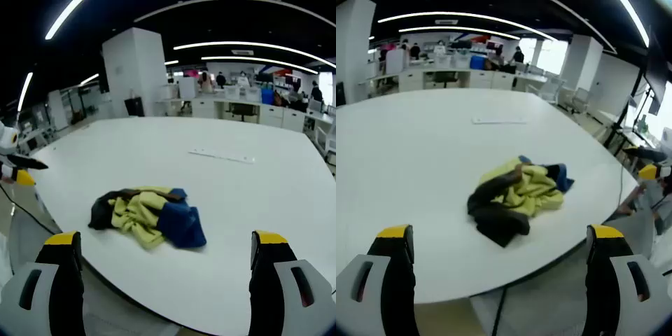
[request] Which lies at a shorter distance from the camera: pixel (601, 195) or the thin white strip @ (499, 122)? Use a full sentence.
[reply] Comparing pixel (601, 195) and the thin white strip @ (499, 122), the smaller distance from the camera belongs to pixel (601, 195).
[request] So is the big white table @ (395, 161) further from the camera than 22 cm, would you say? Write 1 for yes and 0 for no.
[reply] 1
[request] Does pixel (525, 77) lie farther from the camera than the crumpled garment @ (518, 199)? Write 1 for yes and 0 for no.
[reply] 1
